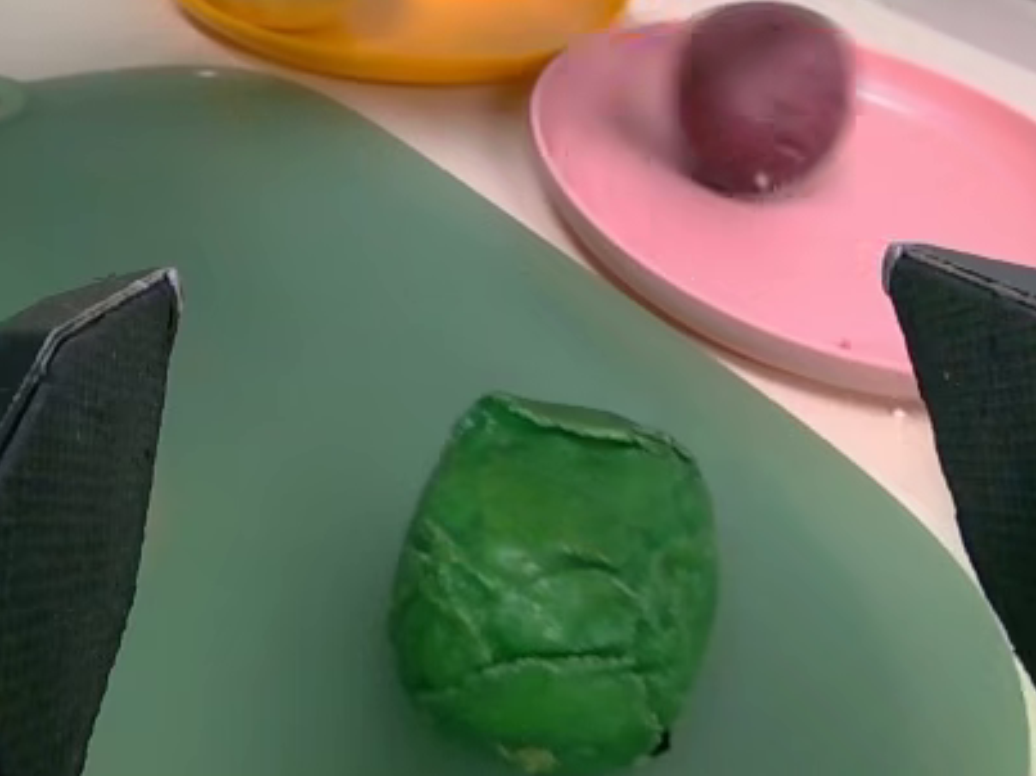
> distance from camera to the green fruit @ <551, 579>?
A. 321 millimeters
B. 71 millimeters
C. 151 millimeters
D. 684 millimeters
C
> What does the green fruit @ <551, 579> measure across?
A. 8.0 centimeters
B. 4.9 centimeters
B
